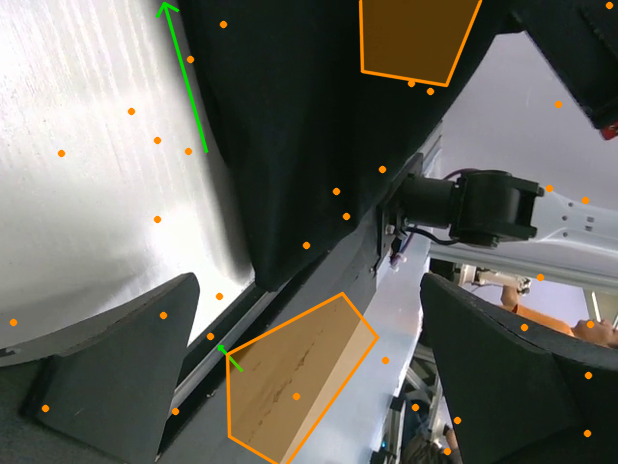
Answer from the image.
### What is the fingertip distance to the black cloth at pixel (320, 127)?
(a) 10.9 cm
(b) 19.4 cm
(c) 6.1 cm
(a)

